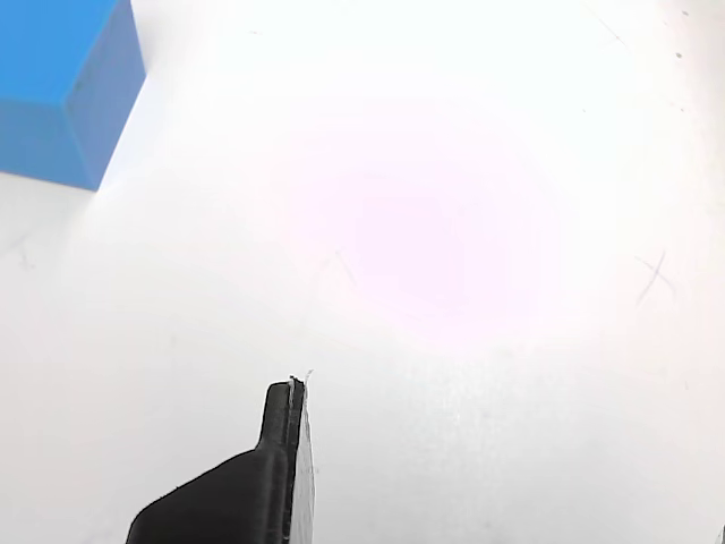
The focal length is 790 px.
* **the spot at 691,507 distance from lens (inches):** 8.6
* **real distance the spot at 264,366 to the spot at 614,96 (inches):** 6.4
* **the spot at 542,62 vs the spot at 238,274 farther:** spot at 542,62
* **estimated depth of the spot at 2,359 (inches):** 8.4
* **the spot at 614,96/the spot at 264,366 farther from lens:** spot at 614,96
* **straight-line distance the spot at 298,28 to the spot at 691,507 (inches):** 8.5
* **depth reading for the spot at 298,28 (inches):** 10.8
